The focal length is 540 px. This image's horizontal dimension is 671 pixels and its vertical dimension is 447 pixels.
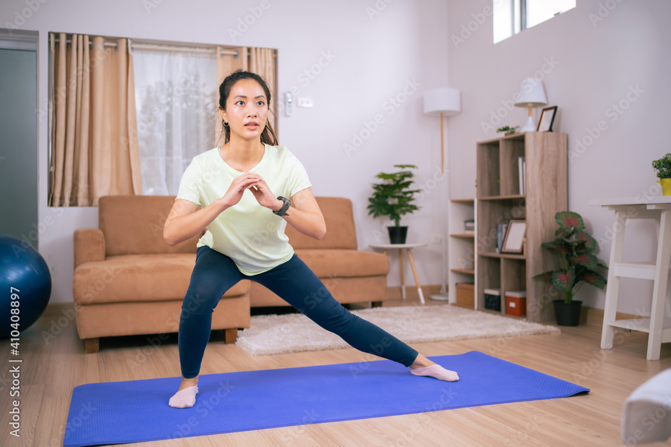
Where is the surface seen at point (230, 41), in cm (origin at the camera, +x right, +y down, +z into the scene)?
(-86, -150, 445)

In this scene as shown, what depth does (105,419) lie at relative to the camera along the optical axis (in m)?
1.67

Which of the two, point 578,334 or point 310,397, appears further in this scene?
point 578,334

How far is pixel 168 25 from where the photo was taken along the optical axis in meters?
4.28

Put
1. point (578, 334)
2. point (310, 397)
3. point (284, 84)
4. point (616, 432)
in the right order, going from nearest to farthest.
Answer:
1. point (616, 432)
2. point (310, 397)
3. point (578, 334)
4. point (284, 84)

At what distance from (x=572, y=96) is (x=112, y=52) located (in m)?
3.40

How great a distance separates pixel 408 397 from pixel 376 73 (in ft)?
11.7

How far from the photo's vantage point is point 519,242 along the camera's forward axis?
3766 mm

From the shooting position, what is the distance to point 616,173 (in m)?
3.30

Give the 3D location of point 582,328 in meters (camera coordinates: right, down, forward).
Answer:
(1.51, 0.64, 3.33)

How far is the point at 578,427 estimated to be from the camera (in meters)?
1.62

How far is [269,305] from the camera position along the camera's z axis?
3.71m

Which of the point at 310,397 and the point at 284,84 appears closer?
the point at 310,397

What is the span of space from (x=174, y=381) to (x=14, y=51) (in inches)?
160

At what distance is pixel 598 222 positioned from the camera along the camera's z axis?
11.2 ft

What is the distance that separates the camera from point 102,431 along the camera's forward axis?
1.57 meters

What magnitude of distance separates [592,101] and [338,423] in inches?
110

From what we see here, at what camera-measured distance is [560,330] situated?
324 cm

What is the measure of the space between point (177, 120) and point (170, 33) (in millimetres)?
677

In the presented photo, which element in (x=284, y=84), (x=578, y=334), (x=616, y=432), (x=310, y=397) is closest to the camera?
(x=616, y=432)

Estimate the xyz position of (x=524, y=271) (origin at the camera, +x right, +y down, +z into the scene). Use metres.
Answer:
(1.36, 0.34, 3.92)

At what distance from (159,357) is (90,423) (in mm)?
969

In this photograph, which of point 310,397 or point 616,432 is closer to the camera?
point 616,432
